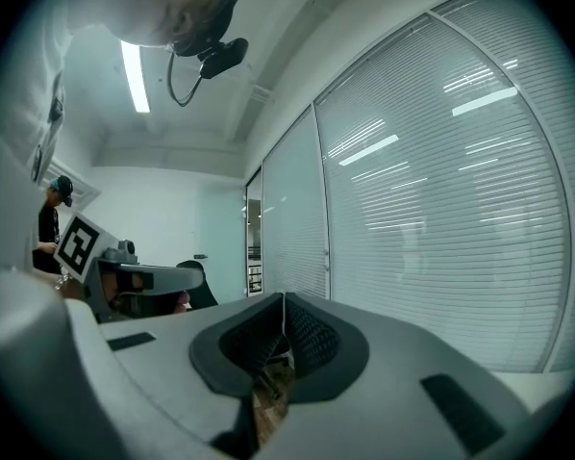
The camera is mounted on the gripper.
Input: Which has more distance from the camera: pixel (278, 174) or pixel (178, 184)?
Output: pixel (178, 184)
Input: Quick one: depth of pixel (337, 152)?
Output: 0.81 m
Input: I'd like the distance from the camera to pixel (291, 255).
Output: 1.22 m
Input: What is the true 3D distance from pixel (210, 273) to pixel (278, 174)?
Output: 1.92 m
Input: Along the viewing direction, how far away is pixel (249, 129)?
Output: 2.52 m
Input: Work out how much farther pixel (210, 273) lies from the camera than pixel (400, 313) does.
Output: 1.72 m
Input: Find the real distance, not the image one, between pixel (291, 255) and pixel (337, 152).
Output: 0.86 m
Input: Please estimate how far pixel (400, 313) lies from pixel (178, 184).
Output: 3.08 m
